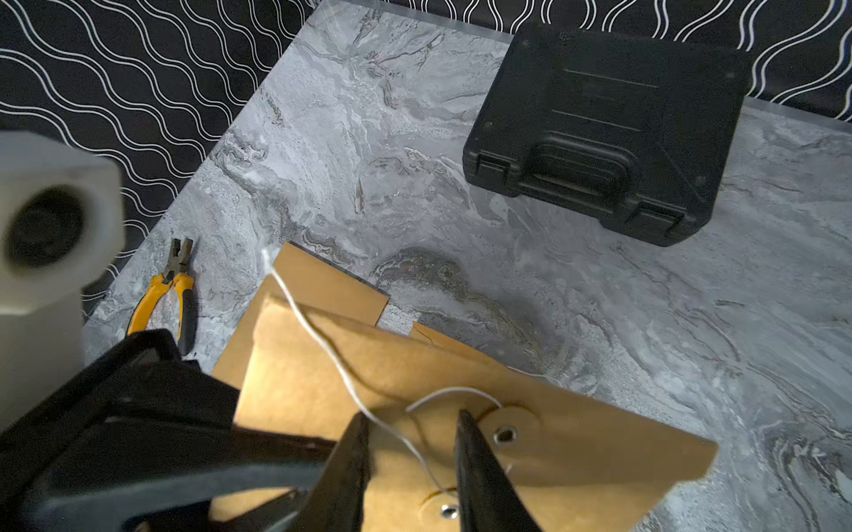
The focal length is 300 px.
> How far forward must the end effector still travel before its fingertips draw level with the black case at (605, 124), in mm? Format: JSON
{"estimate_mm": 269}
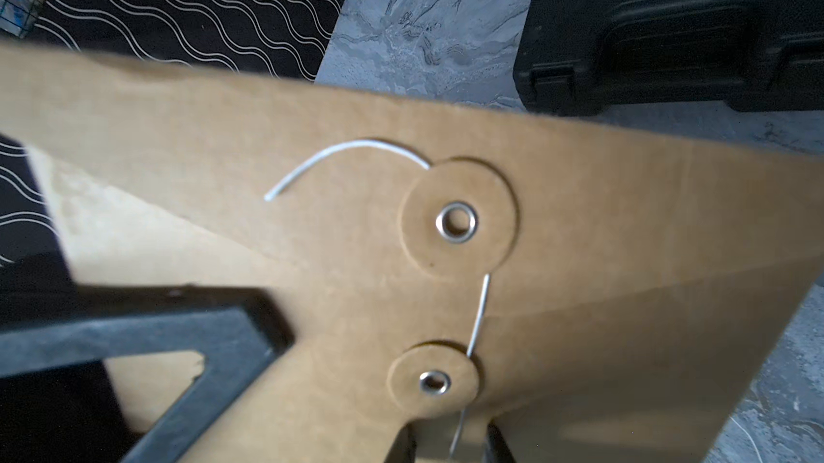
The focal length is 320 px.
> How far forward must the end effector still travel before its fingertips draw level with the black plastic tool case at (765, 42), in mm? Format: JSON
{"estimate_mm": 171}
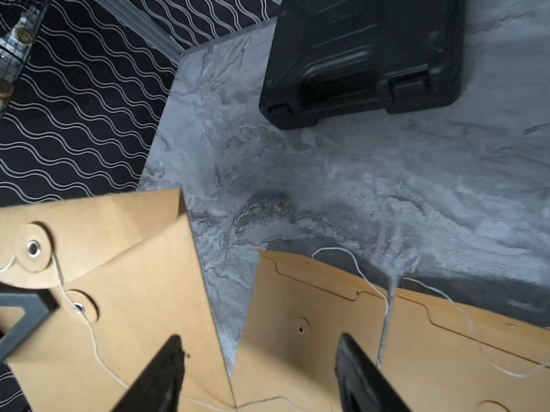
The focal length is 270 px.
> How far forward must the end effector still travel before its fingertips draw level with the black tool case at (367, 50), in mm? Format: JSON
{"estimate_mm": 273}
